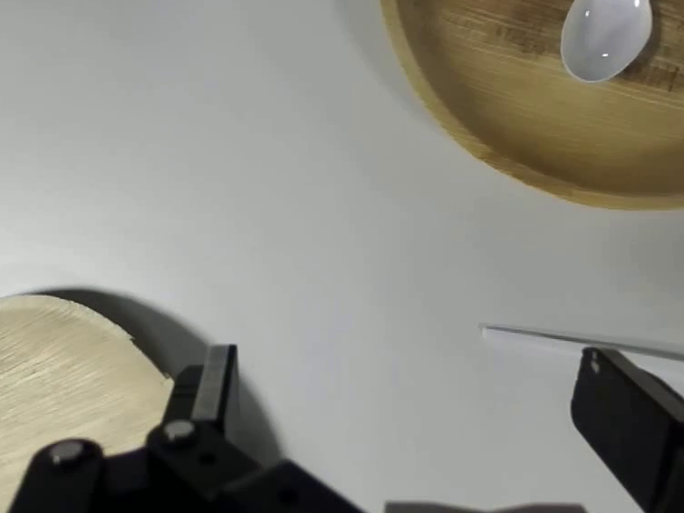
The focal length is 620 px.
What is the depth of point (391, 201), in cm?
31.9
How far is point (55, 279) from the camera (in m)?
0.360
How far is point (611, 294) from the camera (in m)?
0.300
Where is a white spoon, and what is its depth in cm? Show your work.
Position in the image: (606, 30)
Opposite edges: (565, 20), (652, 26)
Size in the image = sqrt((652 - 565)^2 + (26 - 20)^2) = 87 px
Actual size: about 3.8 cm
Distance = focal length * actual size / size in the image = 620 * 3.8 / 87 = 27.1 cm
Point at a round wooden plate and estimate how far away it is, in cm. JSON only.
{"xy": [26, 374], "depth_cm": 36.5}
